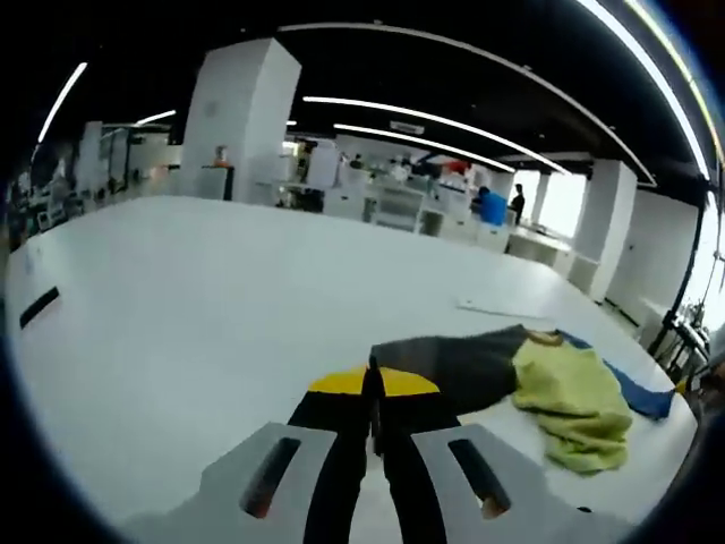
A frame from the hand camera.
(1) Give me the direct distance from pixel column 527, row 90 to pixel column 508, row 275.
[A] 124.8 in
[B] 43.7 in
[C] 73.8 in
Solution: [A]
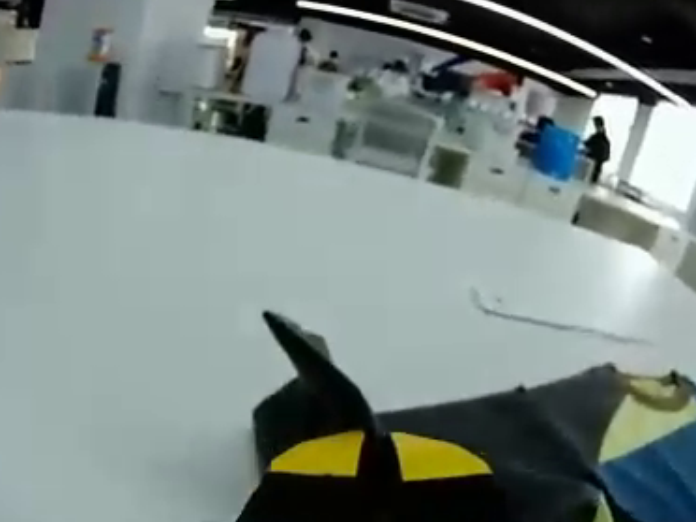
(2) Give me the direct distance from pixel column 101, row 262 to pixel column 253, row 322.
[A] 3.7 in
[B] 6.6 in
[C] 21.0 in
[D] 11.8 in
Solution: [B]
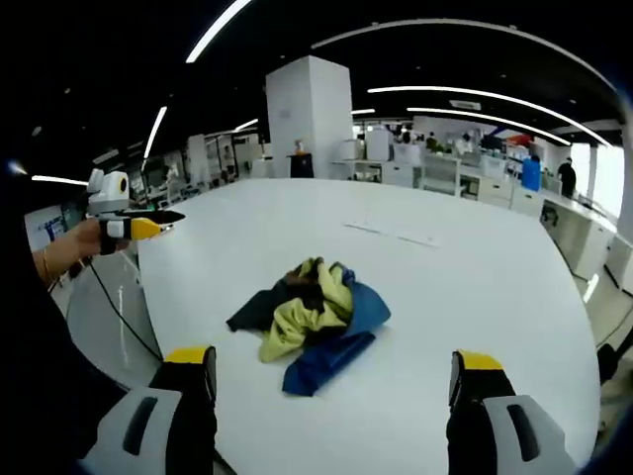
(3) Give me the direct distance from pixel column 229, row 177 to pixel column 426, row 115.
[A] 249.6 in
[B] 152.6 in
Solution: [A]
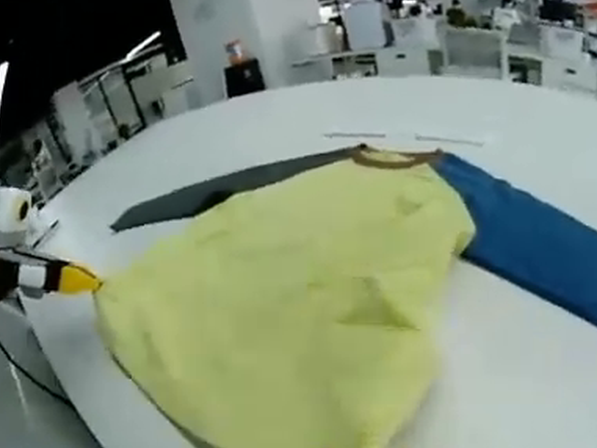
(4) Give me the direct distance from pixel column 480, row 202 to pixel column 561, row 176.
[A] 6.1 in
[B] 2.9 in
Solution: [A]
